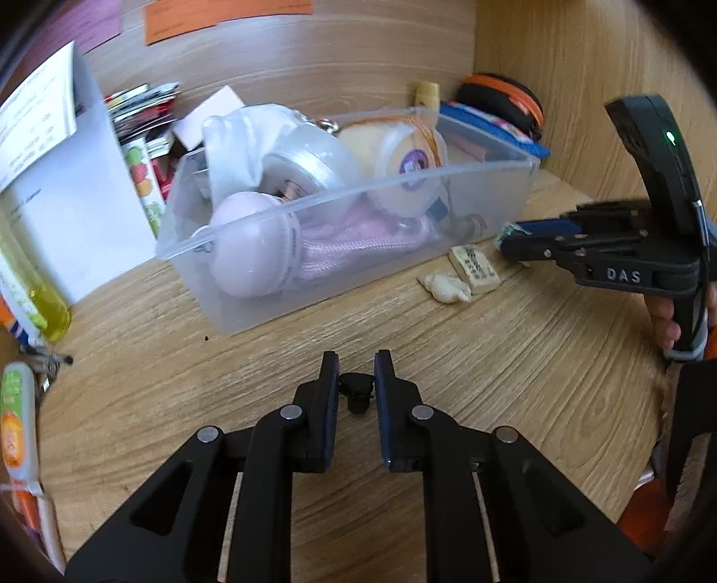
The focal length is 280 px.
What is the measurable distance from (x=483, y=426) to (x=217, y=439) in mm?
120

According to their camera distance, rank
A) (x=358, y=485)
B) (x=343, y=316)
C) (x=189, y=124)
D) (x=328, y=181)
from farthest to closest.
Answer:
1. (x=189, y=124)
2. (x=343, y=316)
3. (x=328, y=181)
4. (x=358, y=485)

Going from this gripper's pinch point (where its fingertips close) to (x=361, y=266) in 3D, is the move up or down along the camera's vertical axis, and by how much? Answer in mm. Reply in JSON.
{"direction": "up", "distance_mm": 49}

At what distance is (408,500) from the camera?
0.095 meters

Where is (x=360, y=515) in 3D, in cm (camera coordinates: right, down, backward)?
(0.1, 9.9, -9.1)

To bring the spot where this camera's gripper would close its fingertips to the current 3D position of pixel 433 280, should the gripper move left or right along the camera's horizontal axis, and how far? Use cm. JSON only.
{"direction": "right", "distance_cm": 4.9}

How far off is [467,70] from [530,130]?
0.628 feet

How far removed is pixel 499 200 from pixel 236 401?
219 mm

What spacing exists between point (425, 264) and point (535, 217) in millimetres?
166

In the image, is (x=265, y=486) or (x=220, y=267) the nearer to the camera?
(x=265, y=486)

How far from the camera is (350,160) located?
147mm

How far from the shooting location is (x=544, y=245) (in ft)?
0.487

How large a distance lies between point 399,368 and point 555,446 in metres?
0.103

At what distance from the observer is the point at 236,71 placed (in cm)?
23.0

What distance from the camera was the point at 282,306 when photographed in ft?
0.522

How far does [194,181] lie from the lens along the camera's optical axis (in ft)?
0.667

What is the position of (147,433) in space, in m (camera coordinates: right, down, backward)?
(-0.120, 0.082, -0.107)

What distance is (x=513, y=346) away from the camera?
14.8 centimetres

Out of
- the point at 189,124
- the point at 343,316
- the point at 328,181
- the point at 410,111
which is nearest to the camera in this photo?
the point at 328,181

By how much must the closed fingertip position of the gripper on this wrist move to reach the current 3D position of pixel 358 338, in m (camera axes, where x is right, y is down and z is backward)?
(0.000, -0.007, -0.025)

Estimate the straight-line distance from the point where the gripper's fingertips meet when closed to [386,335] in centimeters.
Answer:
3.2

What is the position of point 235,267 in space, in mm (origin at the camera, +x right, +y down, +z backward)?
(-59, -11, -122)

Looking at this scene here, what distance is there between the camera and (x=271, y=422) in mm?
69

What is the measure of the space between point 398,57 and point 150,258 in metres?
0.432

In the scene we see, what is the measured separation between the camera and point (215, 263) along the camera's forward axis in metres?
0.114

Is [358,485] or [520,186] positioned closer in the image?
[358,485]
